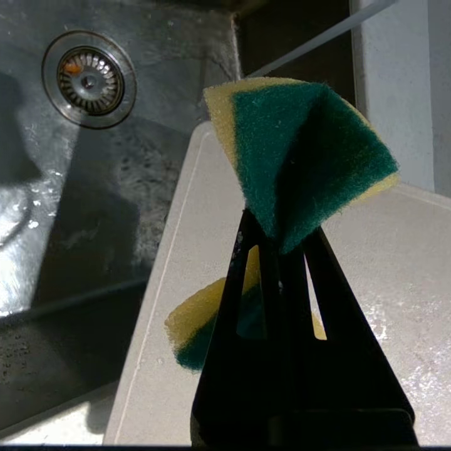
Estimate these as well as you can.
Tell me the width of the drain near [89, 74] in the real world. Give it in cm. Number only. 11.6
